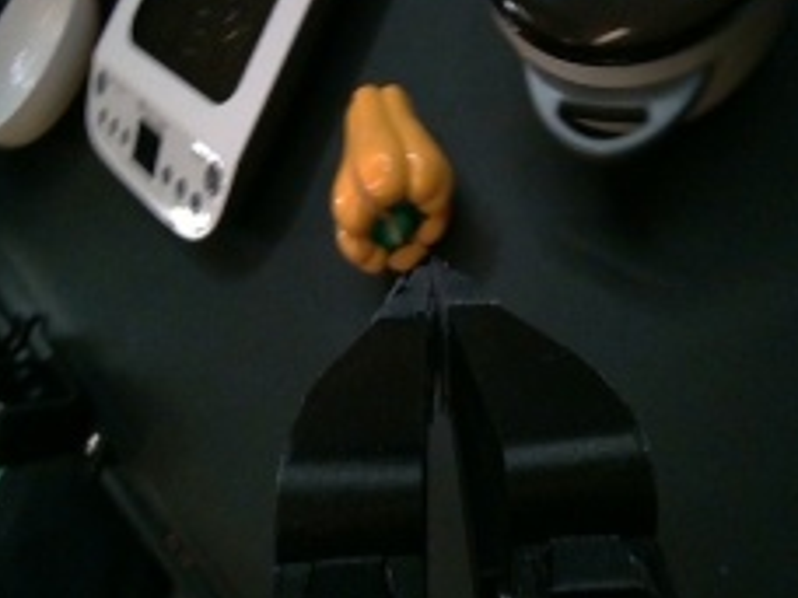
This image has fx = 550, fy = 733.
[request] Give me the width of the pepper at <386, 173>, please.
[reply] Roughly 4.9 centimeters
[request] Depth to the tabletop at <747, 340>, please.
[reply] Roughly 18.9 centimeters
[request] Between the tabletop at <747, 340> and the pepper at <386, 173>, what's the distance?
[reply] Roughly 13.7 centimeters
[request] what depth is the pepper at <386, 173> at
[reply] Roughly 21.7 centimeters
